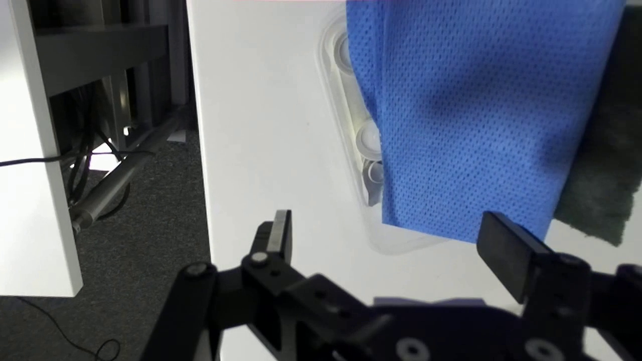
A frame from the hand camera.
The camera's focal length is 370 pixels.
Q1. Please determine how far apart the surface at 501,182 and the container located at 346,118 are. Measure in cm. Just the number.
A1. 11.5

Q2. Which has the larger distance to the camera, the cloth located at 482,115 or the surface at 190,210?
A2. surface at 190,210

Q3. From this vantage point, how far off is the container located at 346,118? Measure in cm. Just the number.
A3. 27.4

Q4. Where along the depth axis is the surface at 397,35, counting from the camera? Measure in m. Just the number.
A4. 0.198

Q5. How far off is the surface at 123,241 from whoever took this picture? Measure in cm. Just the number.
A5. 126.9

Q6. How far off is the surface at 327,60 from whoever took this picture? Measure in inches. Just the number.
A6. 10.1

